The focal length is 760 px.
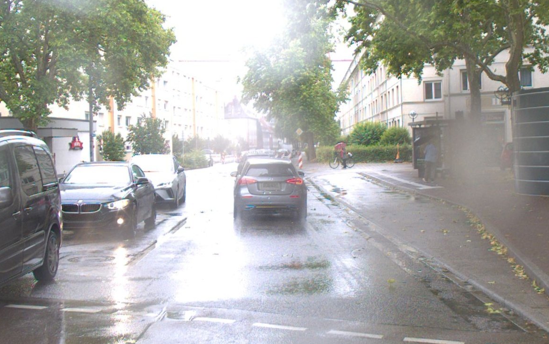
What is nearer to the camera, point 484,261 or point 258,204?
point 484,261

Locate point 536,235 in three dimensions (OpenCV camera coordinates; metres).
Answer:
(4.30, 0.99, 12.55)

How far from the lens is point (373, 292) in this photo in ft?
27.8

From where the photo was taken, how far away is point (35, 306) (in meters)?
7.86

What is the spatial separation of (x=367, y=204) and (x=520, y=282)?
45.5ft

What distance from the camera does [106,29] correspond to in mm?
41269

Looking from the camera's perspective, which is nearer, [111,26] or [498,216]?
[498,216]

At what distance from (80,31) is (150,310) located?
40.8m

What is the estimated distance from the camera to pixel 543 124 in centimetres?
1982

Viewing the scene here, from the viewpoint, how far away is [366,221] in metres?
17.6

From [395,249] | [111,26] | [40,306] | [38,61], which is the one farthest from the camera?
[38,61]

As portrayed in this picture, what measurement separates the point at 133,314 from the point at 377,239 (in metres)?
7.19

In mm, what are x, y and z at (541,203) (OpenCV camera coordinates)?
(6471, 719, 18521)

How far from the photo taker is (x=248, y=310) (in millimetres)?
7436

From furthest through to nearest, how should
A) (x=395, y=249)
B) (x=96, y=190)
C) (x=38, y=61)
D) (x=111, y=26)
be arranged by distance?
1. (x=38, y=61)
2. (x=111, y=26)
3. (x=96, y=190)
4. (x=395, y=249)

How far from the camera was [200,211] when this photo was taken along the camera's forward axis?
20.5 m

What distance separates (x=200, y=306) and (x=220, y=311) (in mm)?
346

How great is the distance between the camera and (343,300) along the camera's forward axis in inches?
315

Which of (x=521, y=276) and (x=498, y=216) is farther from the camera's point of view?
(x=498, y=216)

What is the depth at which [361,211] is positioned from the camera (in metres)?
20.2

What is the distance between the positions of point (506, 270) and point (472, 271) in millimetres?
462

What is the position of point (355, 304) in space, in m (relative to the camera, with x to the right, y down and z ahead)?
(0.84, 1.29, 7.85)

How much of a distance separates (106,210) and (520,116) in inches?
475
